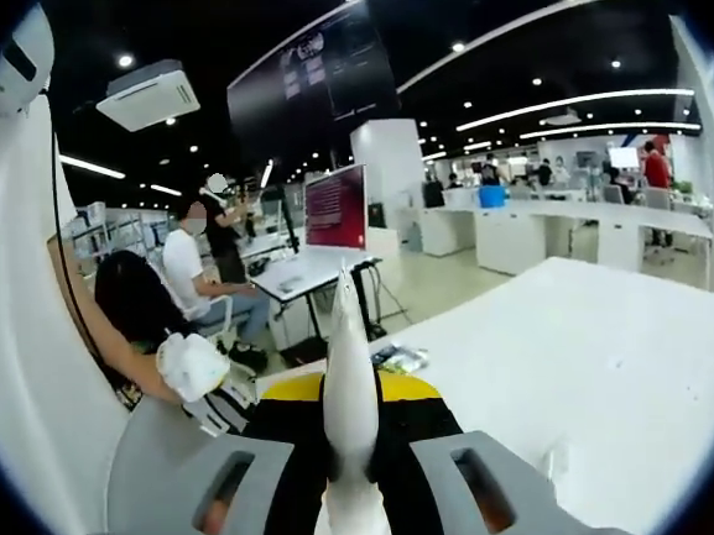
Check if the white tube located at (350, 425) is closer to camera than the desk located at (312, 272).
Yes.
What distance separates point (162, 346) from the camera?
The camera is 0.208 m from point (162, 346).
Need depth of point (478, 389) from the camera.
Somewhere near 0.381 m.
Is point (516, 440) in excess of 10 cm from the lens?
Yes.
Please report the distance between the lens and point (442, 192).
Depth: 3.401 m.
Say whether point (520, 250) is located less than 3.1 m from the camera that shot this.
Yes.
